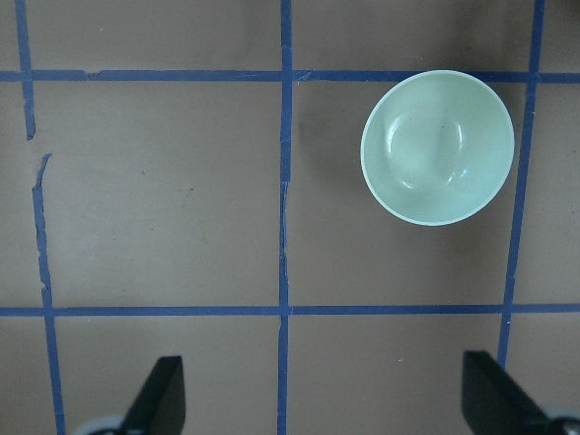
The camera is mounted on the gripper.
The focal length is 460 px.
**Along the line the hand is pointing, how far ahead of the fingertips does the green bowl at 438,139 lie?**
30.4 centimetres

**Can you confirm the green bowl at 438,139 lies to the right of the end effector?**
Yep

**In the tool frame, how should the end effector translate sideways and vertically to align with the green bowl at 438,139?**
Right by 13.7 centimetres; up by 8.3 centimetres

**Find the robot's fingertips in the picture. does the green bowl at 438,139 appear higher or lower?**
Higher

